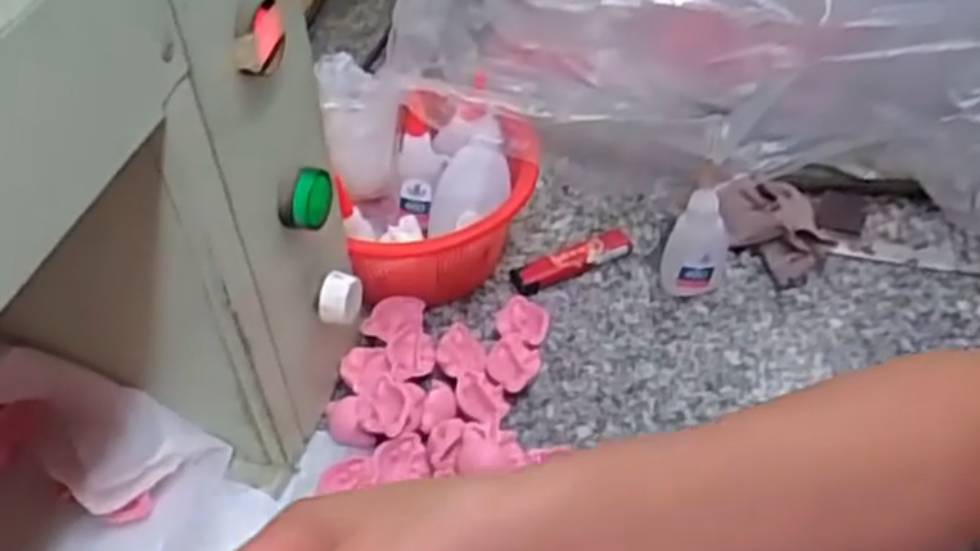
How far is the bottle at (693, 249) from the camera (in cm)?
52.2
